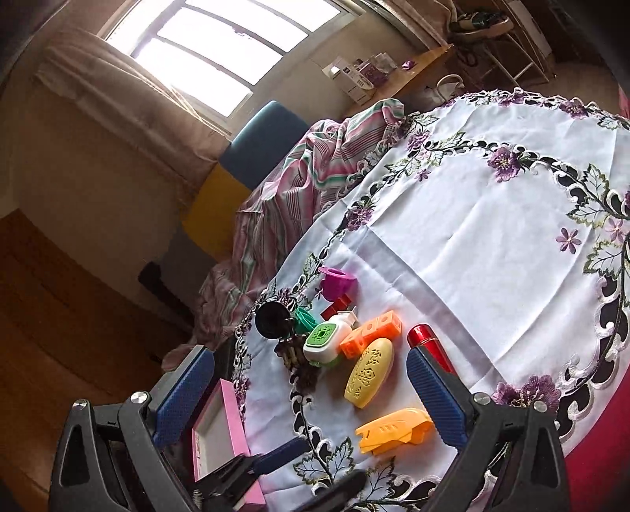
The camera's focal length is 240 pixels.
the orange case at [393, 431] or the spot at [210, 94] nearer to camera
the orange case at [393, 431]
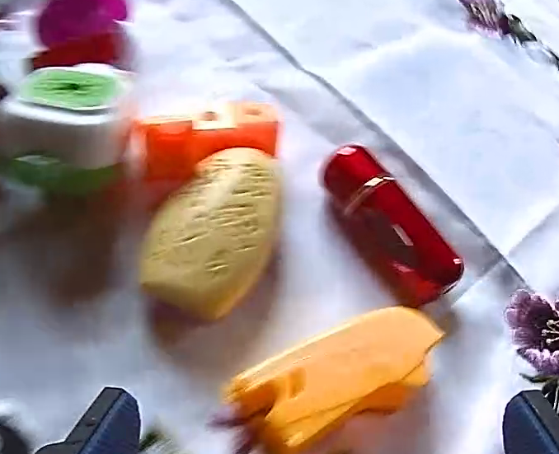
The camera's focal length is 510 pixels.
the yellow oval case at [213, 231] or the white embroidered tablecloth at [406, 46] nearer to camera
the yellow oval case
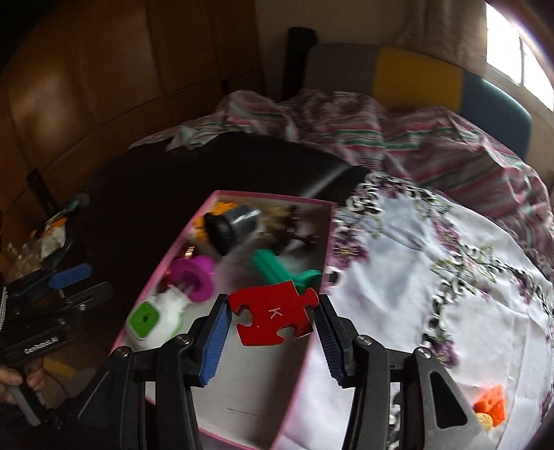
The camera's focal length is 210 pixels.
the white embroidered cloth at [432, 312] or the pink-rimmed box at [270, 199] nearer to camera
the white embroidered cloth
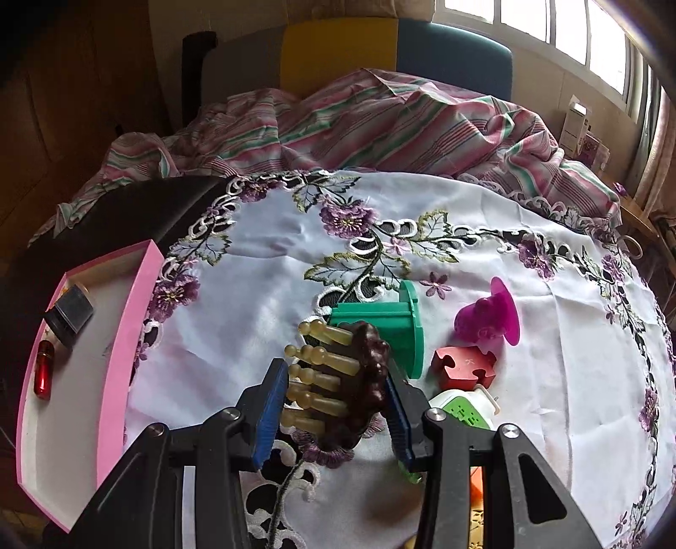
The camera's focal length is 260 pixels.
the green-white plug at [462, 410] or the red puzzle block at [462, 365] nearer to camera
the green-white plug
